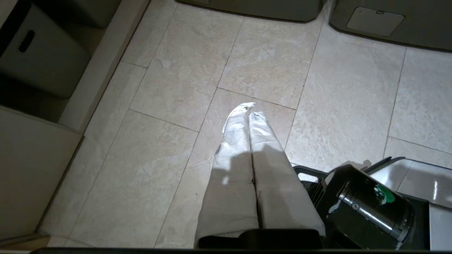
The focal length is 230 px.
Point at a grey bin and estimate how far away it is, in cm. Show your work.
Pixel: (39, 56)
Opposite edges: (24, 83), (56, 23)
Size in the image = √((56 − 24)² + (83 − 23)²) = 68 px
True size ≈ 24.9 cm
Depth = focal length × true size / size in the image = 230 × 24.9 / 68 = 84.2 cm
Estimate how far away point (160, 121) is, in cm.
97.6
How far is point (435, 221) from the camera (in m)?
0.369
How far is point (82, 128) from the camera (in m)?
0.984
